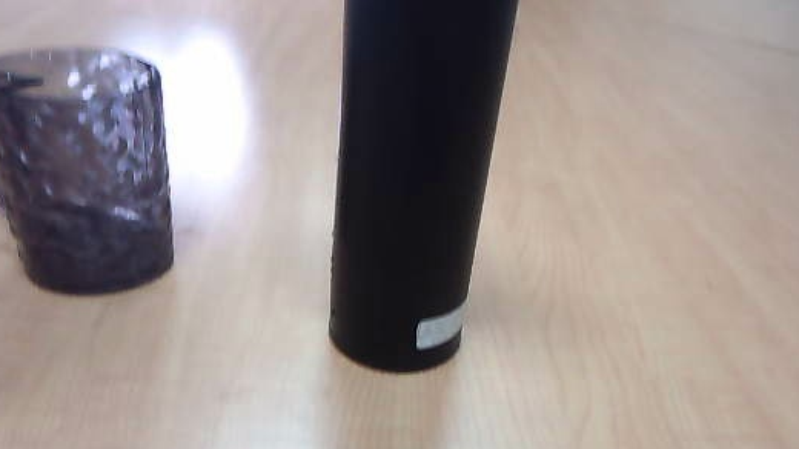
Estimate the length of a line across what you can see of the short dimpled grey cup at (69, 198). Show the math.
Physical span ≈ 11.9 cm
Edge pixels: (57, 48), (77, 293)
Apparent span = sqrt((77 - 57)^2 + (293 - 48)^2) = 246 px
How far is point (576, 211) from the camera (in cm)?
47.9
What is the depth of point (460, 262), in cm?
29.7
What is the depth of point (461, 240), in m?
0.29
